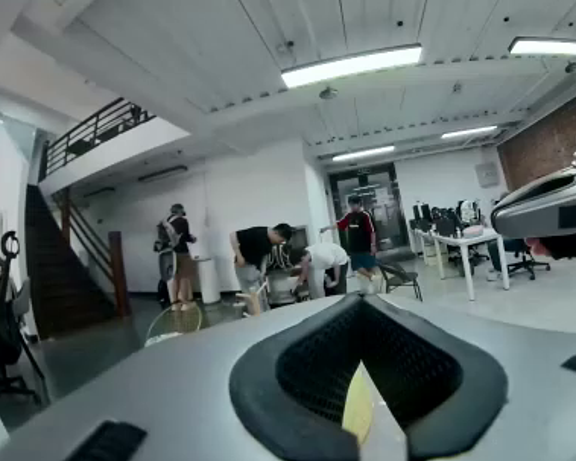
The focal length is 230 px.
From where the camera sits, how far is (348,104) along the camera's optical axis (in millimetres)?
2845

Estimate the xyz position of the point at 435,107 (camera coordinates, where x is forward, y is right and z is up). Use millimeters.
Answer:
(2896, 2381, 2019)

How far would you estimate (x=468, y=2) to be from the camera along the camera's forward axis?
35.95 inches

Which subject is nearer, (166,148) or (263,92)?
(263,92)

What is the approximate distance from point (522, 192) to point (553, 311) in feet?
8.396

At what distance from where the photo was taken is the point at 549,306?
52.14 inches

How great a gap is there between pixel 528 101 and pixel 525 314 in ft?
13.825

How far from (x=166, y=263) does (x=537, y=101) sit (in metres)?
7.360

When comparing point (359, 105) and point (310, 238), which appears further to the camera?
point (310, 238)

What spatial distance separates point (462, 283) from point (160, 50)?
4534 mm

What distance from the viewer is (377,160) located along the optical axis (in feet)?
14.563

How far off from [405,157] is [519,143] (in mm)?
2934

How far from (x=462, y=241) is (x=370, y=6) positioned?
263.5 centimetres

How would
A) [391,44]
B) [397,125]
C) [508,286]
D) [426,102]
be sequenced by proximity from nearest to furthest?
[391,44], [508,286], [426,102], [397,125]

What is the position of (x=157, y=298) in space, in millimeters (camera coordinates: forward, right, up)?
(4408, -2497, -1336)

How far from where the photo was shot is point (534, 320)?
131.8 centimetres

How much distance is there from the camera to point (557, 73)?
1.394 m

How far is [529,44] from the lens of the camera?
862 mm

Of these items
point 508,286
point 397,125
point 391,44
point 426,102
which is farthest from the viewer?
point 397,125

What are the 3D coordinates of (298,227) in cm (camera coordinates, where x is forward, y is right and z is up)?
(378.1, 16.6, 4.6)

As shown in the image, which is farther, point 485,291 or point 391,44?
point 485,291

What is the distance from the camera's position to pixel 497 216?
0.479 ft

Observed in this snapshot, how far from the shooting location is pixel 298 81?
5.644 ft
